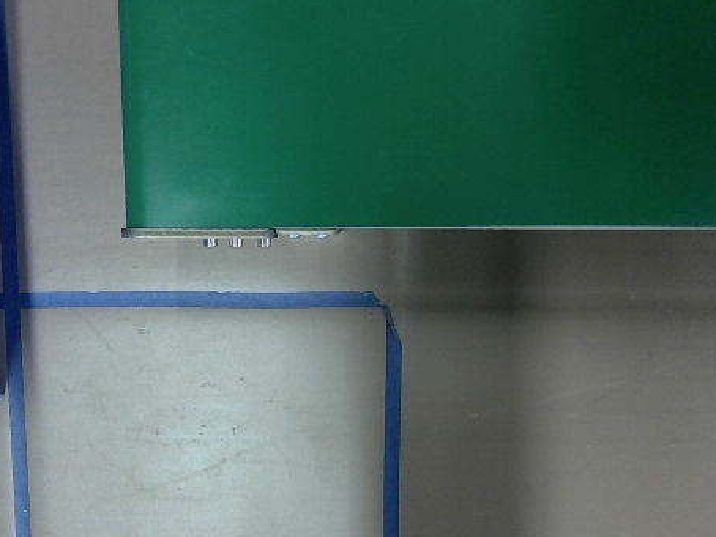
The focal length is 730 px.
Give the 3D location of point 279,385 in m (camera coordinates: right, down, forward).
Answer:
(-0.050, 0.074, 0.460)

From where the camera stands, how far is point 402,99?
1.252 ft

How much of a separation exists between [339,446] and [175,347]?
4.81 inches

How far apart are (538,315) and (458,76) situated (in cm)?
16.2

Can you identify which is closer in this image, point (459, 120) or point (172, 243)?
point (459, 120)

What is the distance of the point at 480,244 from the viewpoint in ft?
1.50

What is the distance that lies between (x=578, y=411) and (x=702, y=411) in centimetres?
7.9

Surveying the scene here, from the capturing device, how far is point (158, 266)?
454mm

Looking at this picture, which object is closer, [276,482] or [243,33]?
[243,33]

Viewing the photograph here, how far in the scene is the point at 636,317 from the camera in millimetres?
461

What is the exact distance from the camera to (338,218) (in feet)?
1.26

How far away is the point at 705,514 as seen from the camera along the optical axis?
470 mm

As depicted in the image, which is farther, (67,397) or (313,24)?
(67,397)

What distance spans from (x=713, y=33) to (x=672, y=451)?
0.825 feet

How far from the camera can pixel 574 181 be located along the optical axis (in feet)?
1.26

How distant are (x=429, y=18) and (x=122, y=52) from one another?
0.16 meters

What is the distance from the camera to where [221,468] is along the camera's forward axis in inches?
18.21

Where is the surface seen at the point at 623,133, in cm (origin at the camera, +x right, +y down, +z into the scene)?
(13.6, -6.9, 38.4)

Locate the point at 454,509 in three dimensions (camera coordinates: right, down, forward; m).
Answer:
(0.063, 0.156, 0.467)

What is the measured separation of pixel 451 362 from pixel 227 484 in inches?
6.46

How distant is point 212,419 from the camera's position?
0.46 meters
